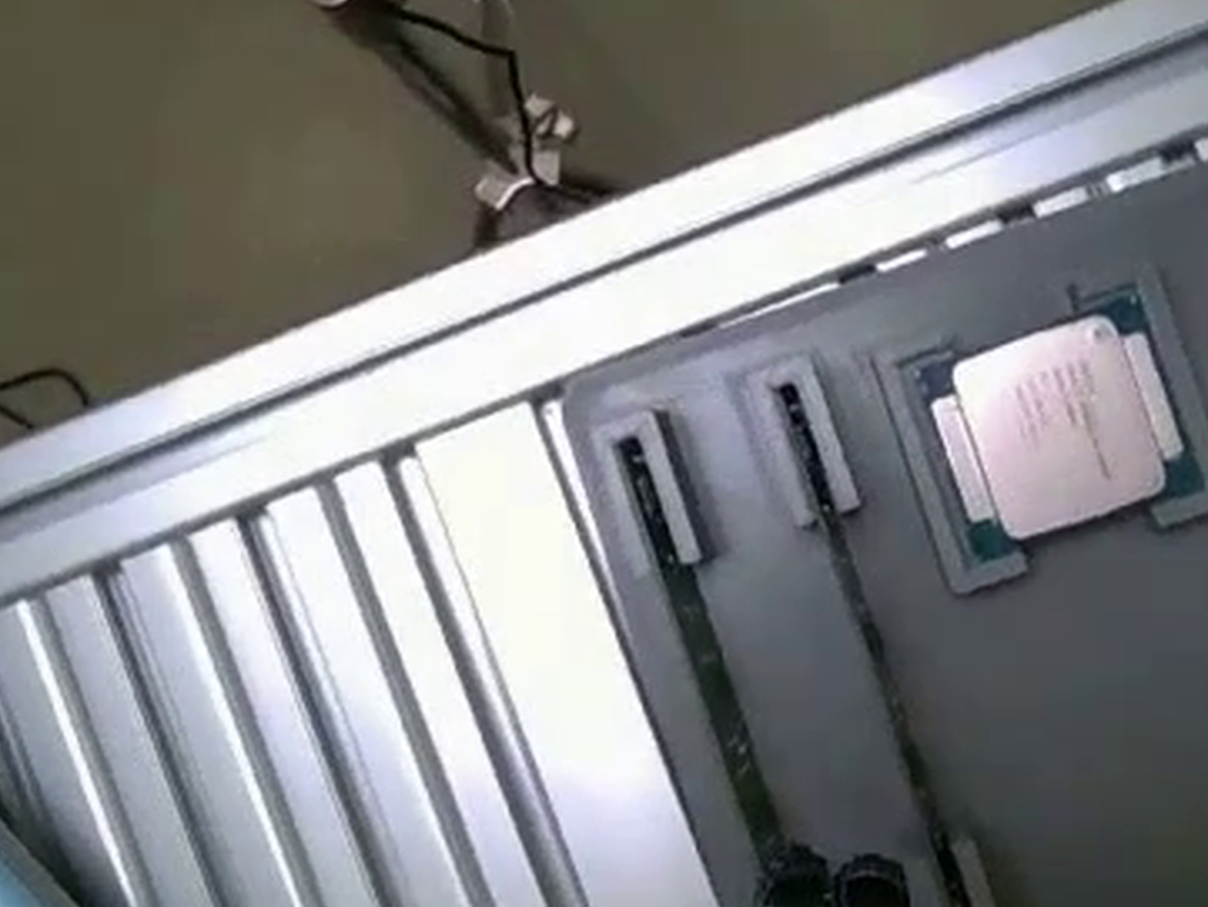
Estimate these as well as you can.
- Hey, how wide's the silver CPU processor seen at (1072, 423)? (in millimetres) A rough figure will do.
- 49 mm
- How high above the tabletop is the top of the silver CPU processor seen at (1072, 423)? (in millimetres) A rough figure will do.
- 15 mm
